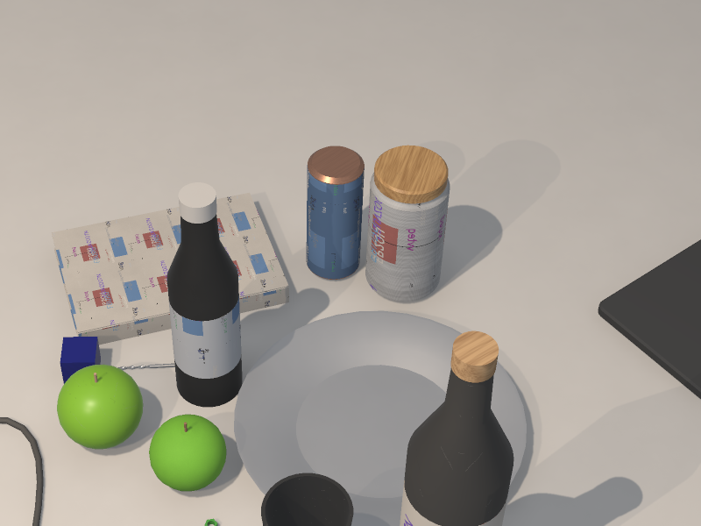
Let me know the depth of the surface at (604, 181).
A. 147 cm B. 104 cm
A
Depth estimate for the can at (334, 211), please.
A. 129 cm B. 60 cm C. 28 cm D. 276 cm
A
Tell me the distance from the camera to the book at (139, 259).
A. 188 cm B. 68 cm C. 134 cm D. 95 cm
C
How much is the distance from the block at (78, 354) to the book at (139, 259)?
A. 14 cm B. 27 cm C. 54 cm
A
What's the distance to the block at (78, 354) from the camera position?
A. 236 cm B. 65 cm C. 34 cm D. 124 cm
D
